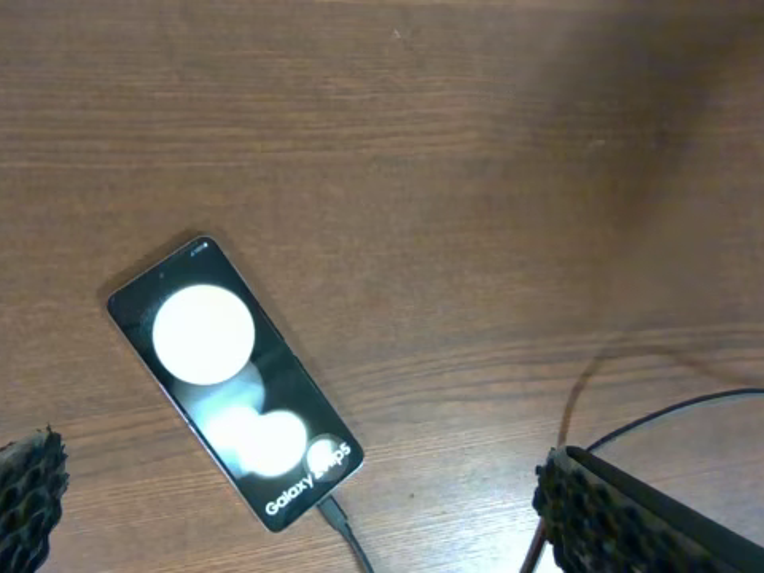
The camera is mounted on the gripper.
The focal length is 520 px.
[request] In the real world, how wide is the phone?
[reply] 7.0 centimetres.
[request] Check the length of the phone.
[reply] 16.3 centimetres.
